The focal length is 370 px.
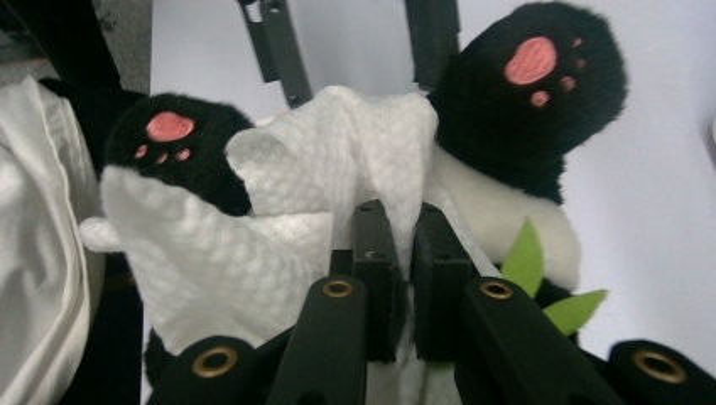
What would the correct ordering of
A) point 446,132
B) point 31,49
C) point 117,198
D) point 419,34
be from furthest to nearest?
point 31,49
point 419,34
point 446,132
point 117,198

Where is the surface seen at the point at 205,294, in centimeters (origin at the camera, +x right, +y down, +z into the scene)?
(-3.9, 2.3, 9.2)

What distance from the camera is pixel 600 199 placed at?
0.23 metres

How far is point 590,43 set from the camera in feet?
0.32

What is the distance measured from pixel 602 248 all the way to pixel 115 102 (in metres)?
0.41

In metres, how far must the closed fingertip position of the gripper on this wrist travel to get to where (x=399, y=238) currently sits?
0.02

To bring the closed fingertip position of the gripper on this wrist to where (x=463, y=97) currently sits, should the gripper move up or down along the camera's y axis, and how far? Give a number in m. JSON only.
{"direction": "up", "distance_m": 0.039}

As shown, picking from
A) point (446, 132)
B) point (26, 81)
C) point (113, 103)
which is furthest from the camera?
point (113, 103)

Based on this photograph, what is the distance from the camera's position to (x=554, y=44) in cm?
9.9

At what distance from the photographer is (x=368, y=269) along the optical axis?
0.07m

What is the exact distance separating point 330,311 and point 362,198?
0.05 m

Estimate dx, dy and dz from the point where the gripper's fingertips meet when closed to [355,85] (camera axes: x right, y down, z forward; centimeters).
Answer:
(-1.1, -9.0, 14.8)

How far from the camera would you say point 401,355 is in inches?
3.30

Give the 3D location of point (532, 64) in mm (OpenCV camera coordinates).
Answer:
(48, -38, 101)

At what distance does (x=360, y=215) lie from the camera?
95 millimetres

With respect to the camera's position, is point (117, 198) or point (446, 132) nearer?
point (117, 198)

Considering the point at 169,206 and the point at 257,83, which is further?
the point at 257,83

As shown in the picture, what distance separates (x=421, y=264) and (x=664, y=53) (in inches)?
13.23

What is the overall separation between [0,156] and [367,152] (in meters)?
0.29

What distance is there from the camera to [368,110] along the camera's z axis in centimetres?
9.8

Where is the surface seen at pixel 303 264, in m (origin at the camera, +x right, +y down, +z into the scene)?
(-0.015, 0.016, 0.098)

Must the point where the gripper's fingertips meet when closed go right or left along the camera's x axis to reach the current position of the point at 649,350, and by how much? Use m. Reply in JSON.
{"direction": "right", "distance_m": 0.035}

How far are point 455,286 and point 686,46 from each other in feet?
1.17

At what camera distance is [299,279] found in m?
0.10

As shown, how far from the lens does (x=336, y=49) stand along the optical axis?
273 millimetres

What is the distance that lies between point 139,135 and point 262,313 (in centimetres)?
5.4

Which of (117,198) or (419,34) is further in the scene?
(419,34)
